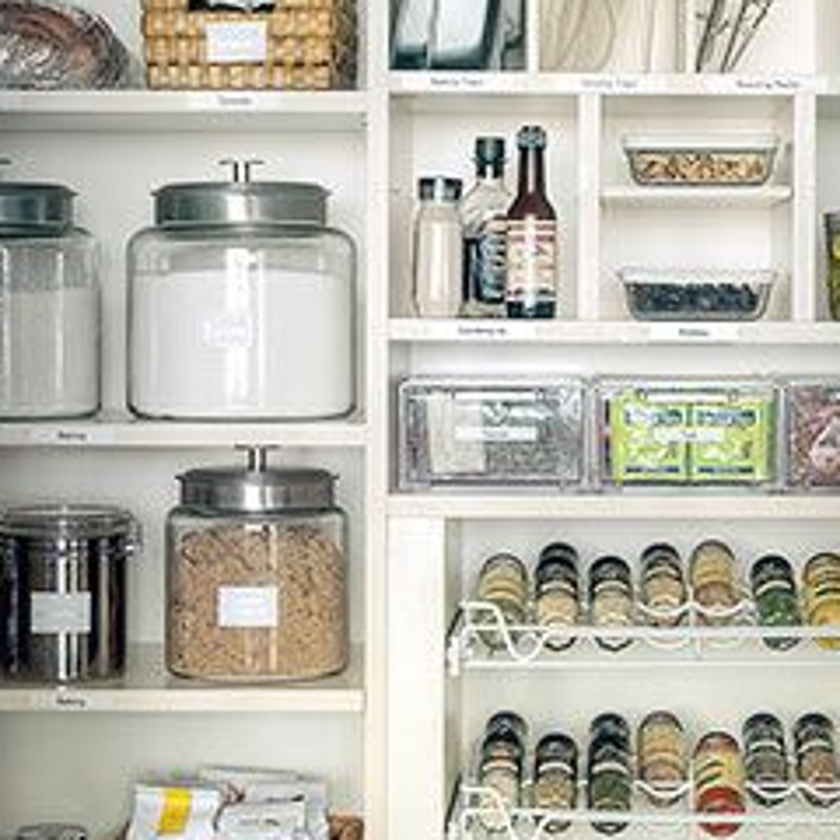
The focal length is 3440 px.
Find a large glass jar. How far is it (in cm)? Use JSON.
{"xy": [239, 302], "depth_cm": 310.1}
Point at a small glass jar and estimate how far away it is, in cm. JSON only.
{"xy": [29, 302], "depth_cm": 315.6}
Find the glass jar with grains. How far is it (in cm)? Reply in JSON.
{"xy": [257, 575], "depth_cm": 311.1}
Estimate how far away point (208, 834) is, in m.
3.099
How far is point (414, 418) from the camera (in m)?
3.077
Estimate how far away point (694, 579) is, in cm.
316.1
